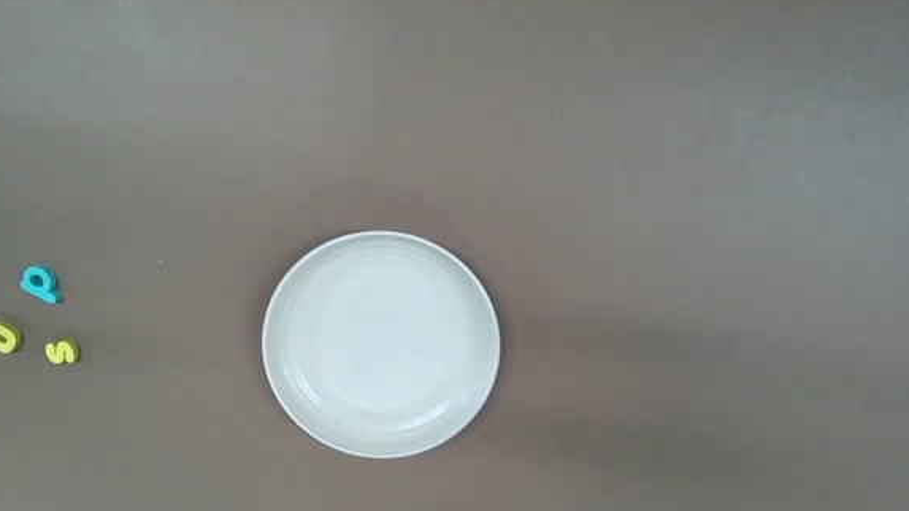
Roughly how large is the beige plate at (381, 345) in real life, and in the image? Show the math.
Actual size ≈ 20.1 cm
Opposite edges: (262, 345), (500, 345)
Size in pixels = 500 - 262 = 238 px
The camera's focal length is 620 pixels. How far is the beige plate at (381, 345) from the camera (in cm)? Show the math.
Distance from the camera = focal length * actual size / size in pixels = 620 * 20.1 / 238 = 52.4 cm
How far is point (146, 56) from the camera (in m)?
0.478
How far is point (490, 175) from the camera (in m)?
0.498
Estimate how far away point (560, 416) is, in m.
0.555
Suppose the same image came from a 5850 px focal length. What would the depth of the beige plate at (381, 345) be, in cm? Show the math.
Distance from the camera = focal length * actual size / size in pixels = 5850 * 20.1 / 238 = 494.1 cm
